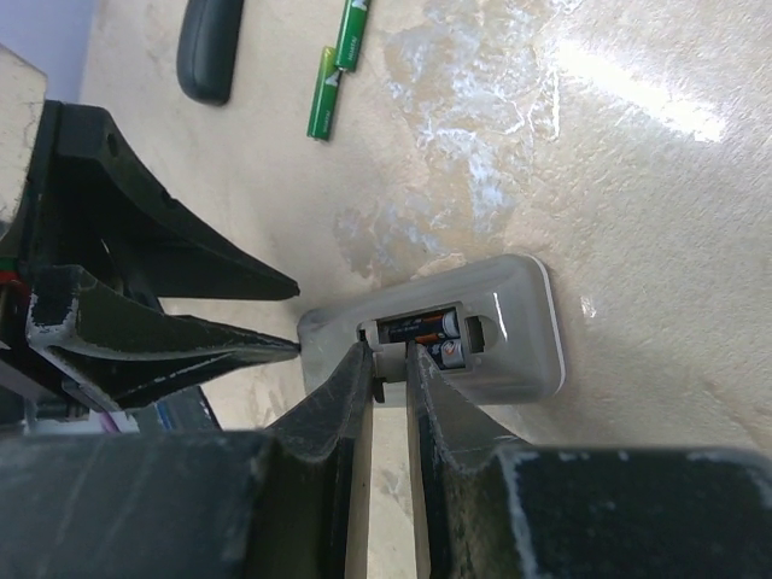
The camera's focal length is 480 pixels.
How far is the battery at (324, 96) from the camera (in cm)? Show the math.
Physical size ≈ 4.1 cm
Endpoints: (317, 138), (333, 50)
Size in pixels = √((333 - 317)² + (138 - 50)²) = 89 px
Distance from the camera = focal length × physical size / size in pixels = 480 × 4.1 / 89 = 22.1 cm
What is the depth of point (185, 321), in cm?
17.2
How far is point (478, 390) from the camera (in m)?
0.163
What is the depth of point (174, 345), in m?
0.165
